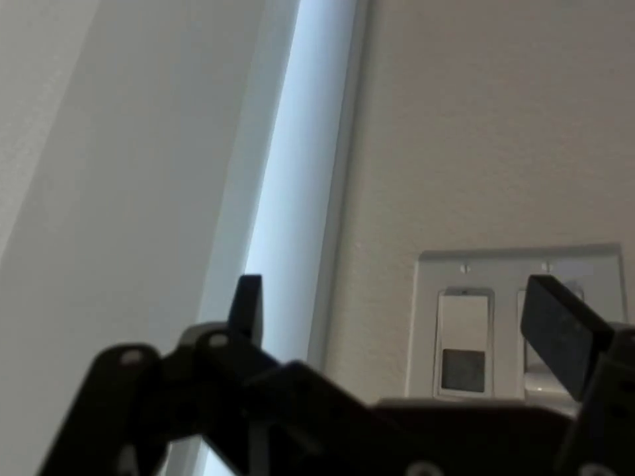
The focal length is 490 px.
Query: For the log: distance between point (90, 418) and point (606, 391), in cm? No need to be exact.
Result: Approx. 10 cm
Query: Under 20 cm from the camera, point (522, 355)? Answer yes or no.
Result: No
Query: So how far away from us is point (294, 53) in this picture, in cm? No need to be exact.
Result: Approx. 40 cm
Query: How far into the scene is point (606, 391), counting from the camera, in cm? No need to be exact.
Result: Approx. 9 cm
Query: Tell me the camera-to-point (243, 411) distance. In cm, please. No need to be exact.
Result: Approx. 10 cm
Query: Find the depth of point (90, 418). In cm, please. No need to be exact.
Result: Approx. 9 cm
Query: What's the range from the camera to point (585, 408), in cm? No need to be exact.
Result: Approx. 9 cm
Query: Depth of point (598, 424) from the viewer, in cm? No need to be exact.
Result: Approx. 8 cm
